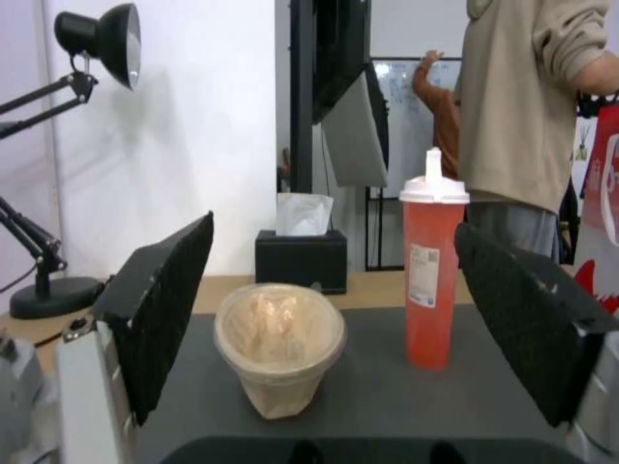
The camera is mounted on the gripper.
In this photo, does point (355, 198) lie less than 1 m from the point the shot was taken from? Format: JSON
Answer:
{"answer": false}
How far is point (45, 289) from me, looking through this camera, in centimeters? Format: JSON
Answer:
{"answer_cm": 61.7}
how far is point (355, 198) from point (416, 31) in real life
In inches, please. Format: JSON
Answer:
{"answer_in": 46.8}
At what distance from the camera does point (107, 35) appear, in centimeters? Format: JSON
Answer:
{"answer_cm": 59.0}
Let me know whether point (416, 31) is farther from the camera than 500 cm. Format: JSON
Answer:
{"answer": false}
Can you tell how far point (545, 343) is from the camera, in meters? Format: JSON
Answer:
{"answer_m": 0.095}
